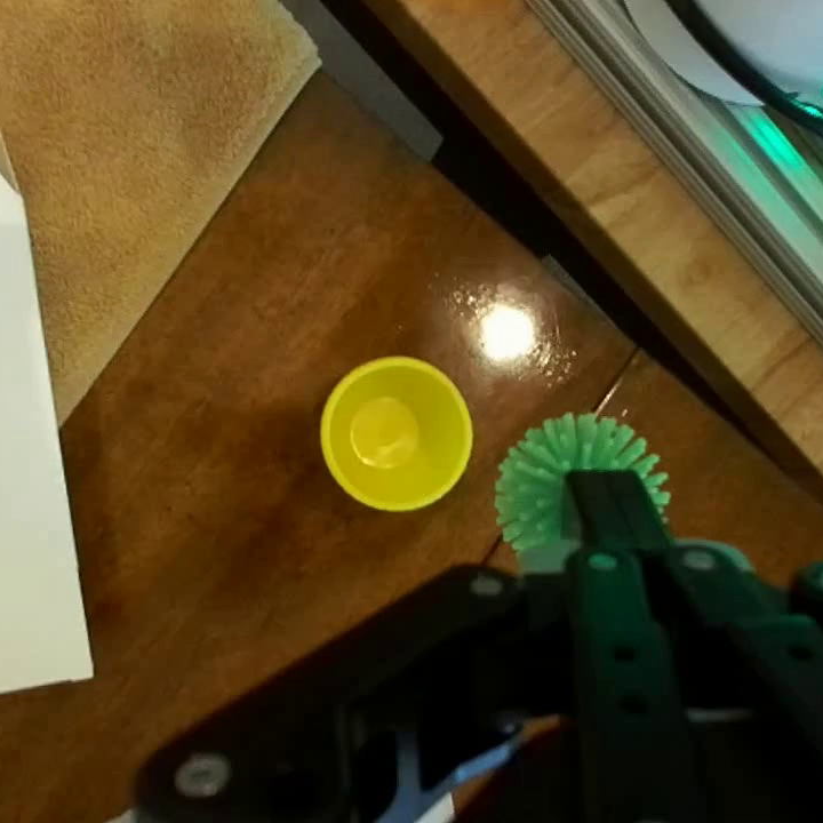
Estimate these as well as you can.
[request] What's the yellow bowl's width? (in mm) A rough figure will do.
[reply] 60
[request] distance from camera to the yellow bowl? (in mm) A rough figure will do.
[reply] 354
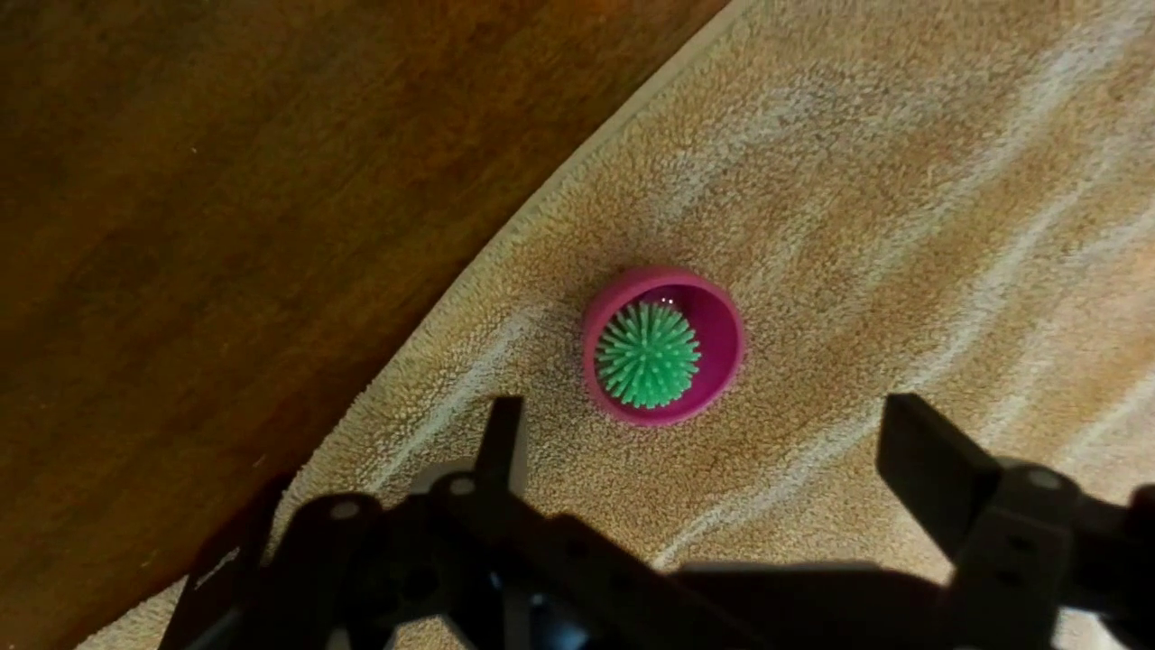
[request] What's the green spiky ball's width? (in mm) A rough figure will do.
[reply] 36
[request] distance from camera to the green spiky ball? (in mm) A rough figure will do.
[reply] 227
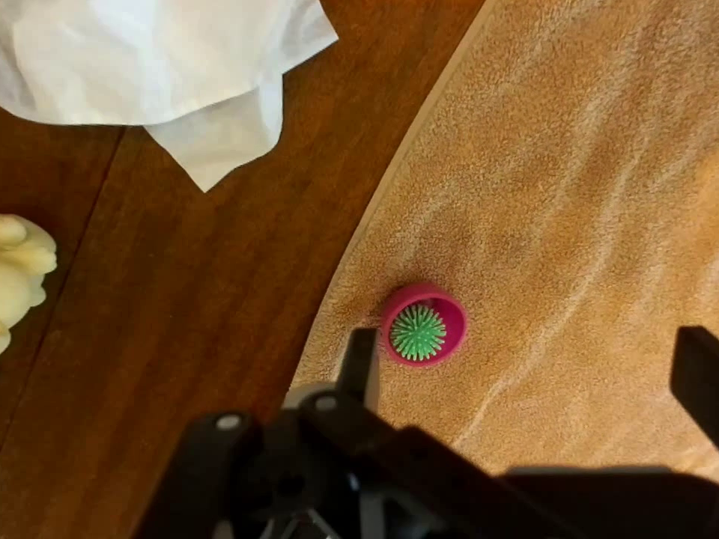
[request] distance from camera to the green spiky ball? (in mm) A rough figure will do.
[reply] 370
